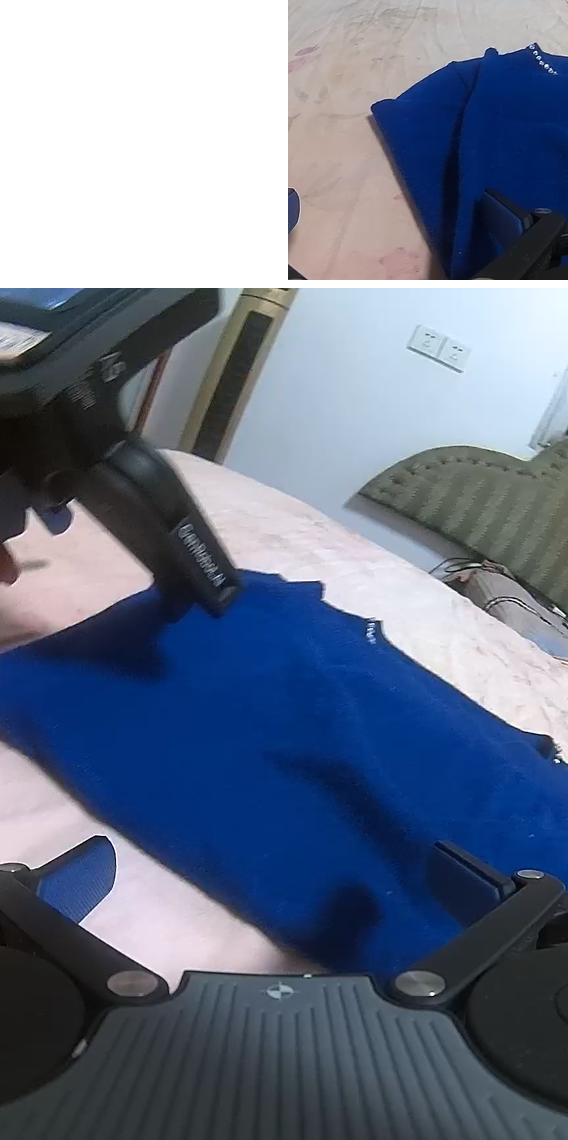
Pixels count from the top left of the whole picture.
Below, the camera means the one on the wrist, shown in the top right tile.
Tell me the distance between the camera and the pink bedsheet located at (291, 71).
A: 28.5 cm
B: 13.3 cm
A
Are the camera and pixel (482, 99) separated by more than 13 cm?
A: Yes
B: No
A
Answer this for the image: pixel (422, 195) closer to the camera than pixel (546, 85)?
A: No
B: Yes
B
How much distance separates the camera from pixel (510, 15)?
A: 36.0 cm
B: 17.6 cm
C: 73.7 cm
D: 8.6 cm
A
Could you work out the distance between pixel (510, 15) and pixel (548, 238)?
A: 216.8 cm
B: 116.3 cm
C: 33.5 cm
D: 62.4 cm
C
Compared with pixel (298, 180), is pixel (548, 238) closer to the camera?
A: Yes
B: No
A
